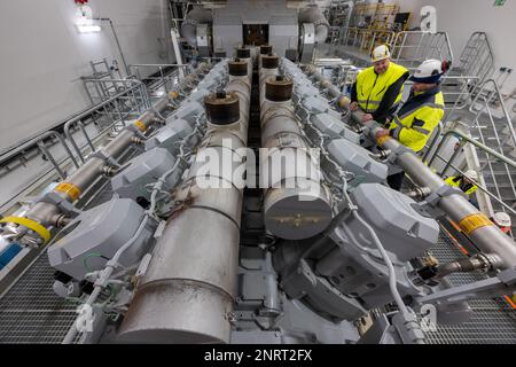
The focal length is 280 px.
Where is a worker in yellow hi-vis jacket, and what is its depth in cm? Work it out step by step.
Pixel: (417, 112)
Edge pixels: (390, 185), (437, 60)
Size in pixels = √((437 - 390)² + (185 - 60)²) = 134 px
Real size ≈ 104.4 cm
Distance = focal length × real size / size in pixels = 280 × 104.4 / 134 = 218.1 cm
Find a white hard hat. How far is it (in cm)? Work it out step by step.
Pixel: (430, 71)
Edge pixels: (409, 79), (448, 63)
Size in pixels = √((448 - 409)² + (79 - 63)²) = 42 px
Real size ≈ 32.0 cm
Distance = focal length × real size / size in pixels = 280 × 32.0 / 42 = 213.3 cm
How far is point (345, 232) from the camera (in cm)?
128.5
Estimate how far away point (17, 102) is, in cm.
296.6
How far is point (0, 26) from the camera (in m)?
2.782
